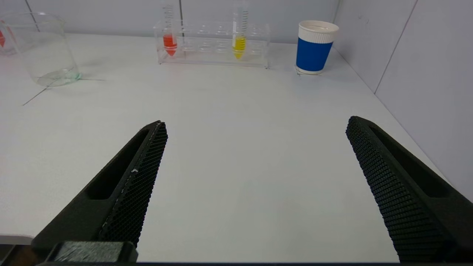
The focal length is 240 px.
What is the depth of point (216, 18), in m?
0.637
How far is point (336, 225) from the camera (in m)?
0.235
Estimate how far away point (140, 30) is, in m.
0.658
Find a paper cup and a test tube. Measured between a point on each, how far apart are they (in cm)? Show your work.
Paper cup: pixel (317, 31), depth ≈ 44.3 cm
Test tube: pixel (238, 37), depth ≈ 48.6 cm
Offset across the image ≈ 14.6 cm
Depth offset = 48.6 − 44.3 = 4.3 cm
Straight-line distance = √(offset across the image² + depth offset²) = √(14.6² + 4.3²) = 15.2 cm
